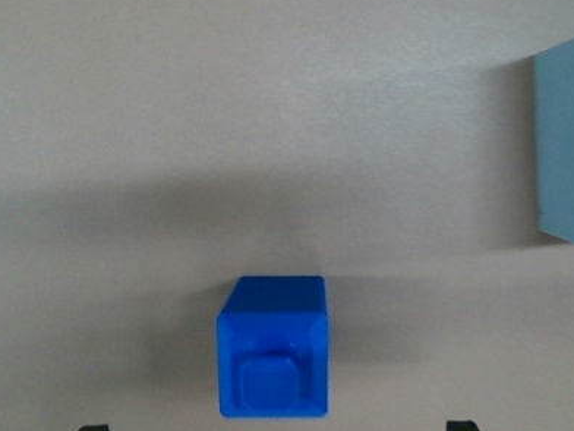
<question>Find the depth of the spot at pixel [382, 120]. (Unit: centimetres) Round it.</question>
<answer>Approximately 29 centimetres.</answer>
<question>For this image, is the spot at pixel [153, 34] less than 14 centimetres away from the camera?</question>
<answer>No</answer>
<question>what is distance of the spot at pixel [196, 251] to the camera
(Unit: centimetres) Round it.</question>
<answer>The camera is 30 centimetres from the spot at pixel [196, 251].</answer>
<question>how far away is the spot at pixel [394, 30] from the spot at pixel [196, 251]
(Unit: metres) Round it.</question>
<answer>roughly 0.15 metres</answer>
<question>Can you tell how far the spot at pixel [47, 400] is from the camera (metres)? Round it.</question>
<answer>Maybe 0.31 metres.</answer>
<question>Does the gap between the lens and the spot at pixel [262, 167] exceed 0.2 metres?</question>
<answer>Yes</answer>
